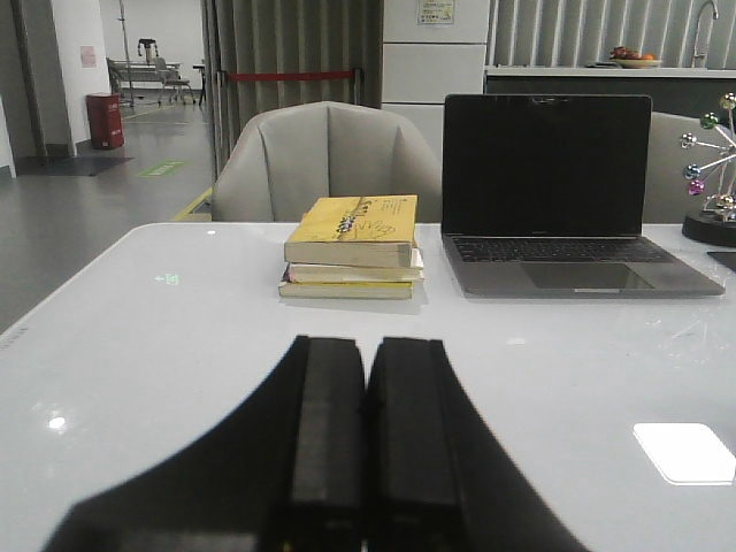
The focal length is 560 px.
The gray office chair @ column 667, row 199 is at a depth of 1.094 m.
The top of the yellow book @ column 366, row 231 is 0.070 m above the tabletop.
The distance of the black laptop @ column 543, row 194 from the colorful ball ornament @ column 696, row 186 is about 0.237 m.
